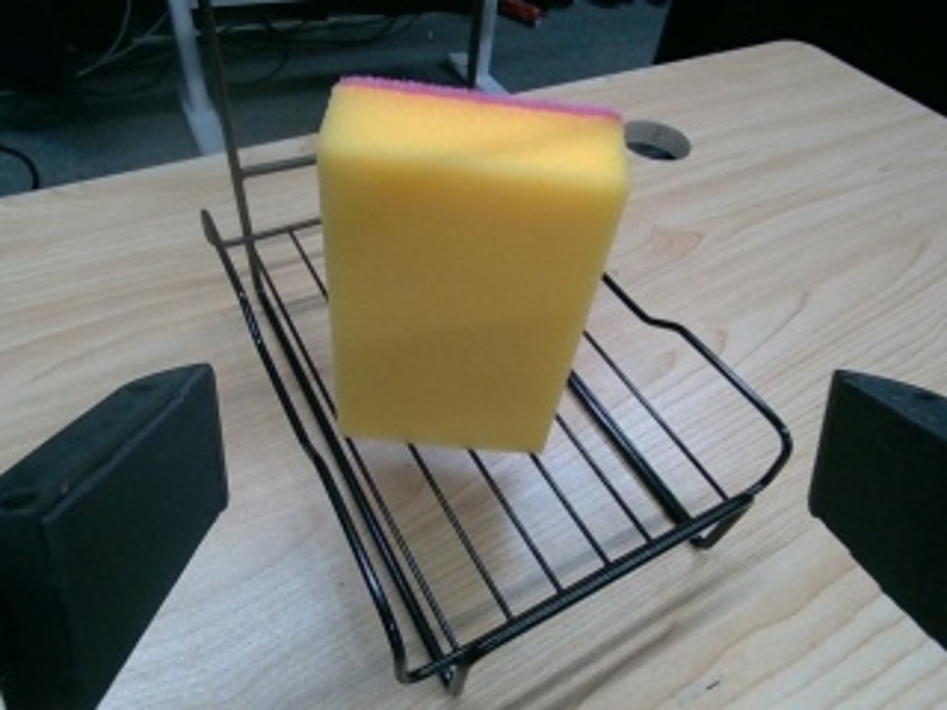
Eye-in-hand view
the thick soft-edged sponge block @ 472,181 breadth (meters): 0.07
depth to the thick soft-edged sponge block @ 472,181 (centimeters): 14
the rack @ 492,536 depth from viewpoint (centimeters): 24
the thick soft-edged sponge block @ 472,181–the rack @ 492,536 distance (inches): 6
